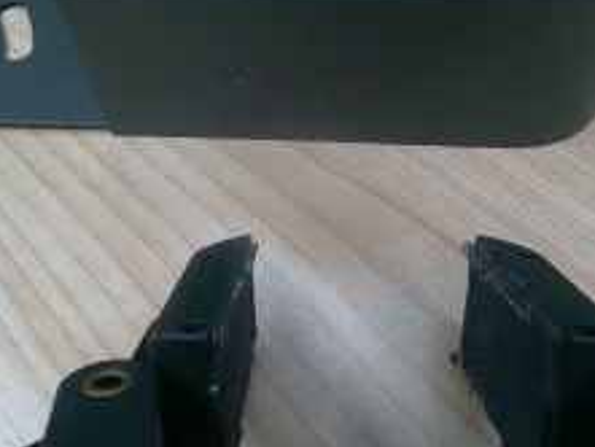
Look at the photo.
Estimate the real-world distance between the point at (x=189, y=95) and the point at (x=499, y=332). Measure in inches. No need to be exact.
Around 3 in, point to point.
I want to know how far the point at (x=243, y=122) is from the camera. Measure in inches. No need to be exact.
Depth: 5 in.
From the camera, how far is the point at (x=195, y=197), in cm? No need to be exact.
Maybe 13 cm.
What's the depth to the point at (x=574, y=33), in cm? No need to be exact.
11 cm from the camera.
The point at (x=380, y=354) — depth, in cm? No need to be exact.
Estimated at 11 cm.
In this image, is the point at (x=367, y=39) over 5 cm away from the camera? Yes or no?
yes
